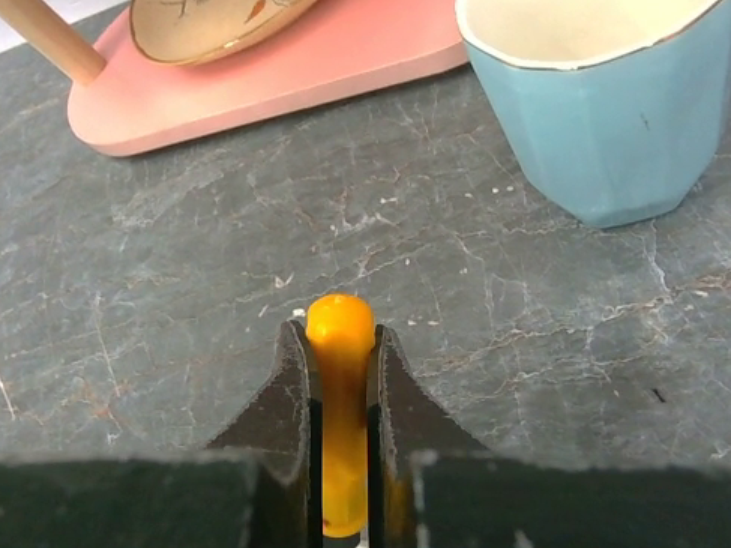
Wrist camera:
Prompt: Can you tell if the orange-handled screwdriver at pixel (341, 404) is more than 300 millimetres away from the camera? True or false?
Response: False.

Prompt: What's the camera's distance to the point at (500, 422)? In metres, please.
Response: 0.237 metres.

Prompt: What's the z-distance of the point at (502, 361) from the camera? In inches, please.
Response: 9.8 inches.

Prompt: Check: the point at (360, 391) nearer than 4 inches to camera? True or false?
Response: False.

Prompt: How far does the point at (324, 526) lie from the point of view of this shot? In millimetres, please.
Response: 153 millimetres.

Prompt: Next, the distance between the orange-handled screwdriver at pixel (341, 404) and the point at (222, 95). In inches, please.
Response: 11.6 inches.

